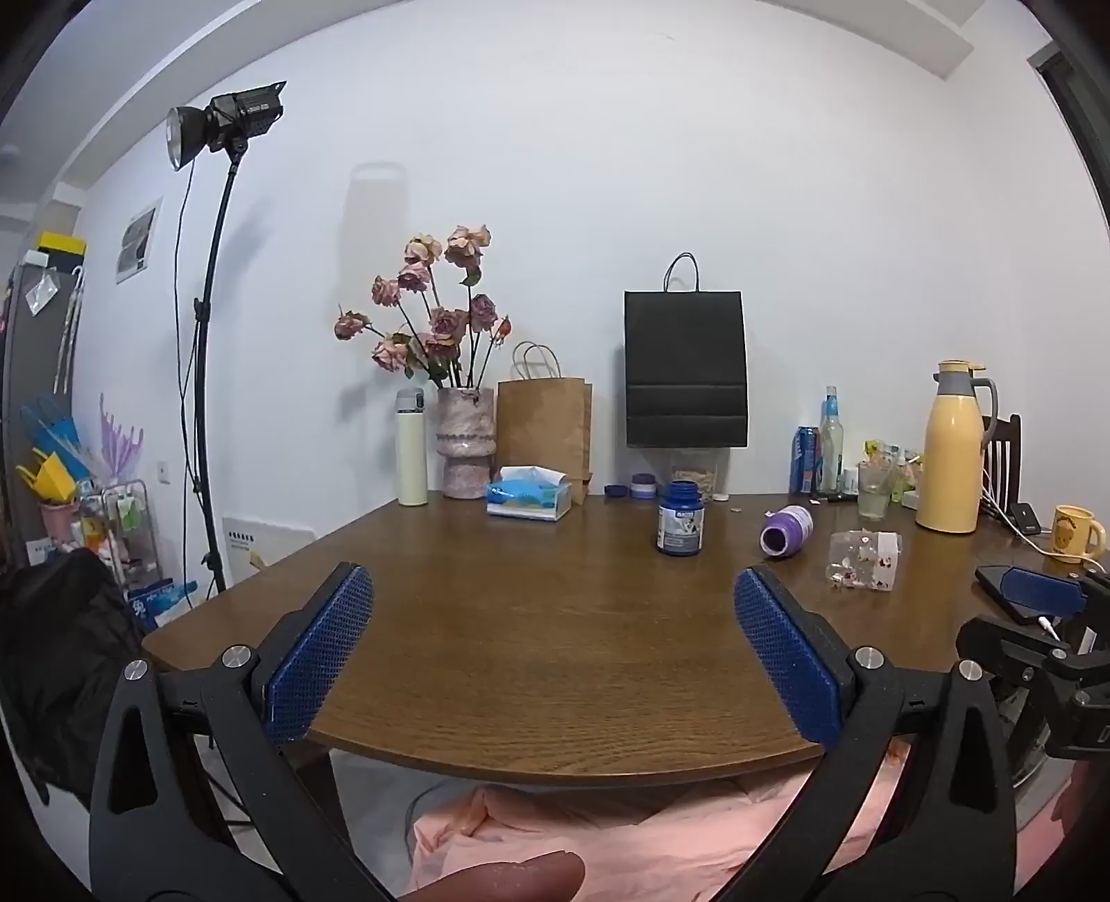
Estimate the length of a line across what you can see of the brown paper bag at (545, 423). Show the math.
Actual span ≈ 21.2 cm
Endpoints: (496, 423), (590, 423)
Span in pixels = 590 − 496 = 94 px
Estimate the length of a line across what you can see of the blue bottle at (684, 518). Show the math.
Actual span ≈ 6.2 cm
Endpoints: (658, 517), (703, 519)
Span in pixels = √((703 − 658)² + (519 − 517)²) = 45 px
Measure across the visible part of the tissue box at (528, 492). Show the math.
Actual span ≈ 15.1 cm
Endpoints: (487, 488), (570, 496)
Span in pixels = √((570 − 487)² + (496 − 488)²) = 83 px
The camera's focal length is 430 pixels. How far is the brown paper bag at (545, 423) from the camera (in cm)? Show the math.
Depth = focal length × actual span ÷ span in pixels = 430 × 21.2 ÷ 94 = 97.0 cm
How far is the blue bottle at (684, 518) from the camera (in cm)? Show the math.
Depth = focal length × actual span ÷ span in pixels = 430 × 6.2 ÷ 45 = 59.2 cm
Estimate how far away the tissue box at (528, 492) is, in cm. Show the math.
Depth = focal length × actual span ÷ span in pixels = 430 × 15.1 ÷ 83 = 78.2 cm
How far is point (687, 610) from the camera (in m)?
0.399
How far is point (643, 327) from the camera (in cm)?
83.9
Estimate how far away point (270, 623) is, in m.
0.322
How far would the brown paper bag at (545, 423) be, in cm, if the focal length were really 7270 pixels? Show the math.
Depth = focal length × actual span ÷ span in pixels = 7270 × 21.2 ÷ 94 = 1639.6 cm
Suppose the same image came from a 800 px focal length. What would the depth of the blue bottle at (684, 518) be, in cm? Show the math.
Depth = focal length × actual span ÷ span in pixels = 800 × 6.2 ÷ 45 = 110.2 cm
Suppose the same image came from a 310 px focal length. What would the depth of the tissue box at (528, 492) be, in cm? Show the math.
Depth = focal length × actual span ÷ span in pixels = 310 × 15.1 ÷ 83 = 56.4 cm
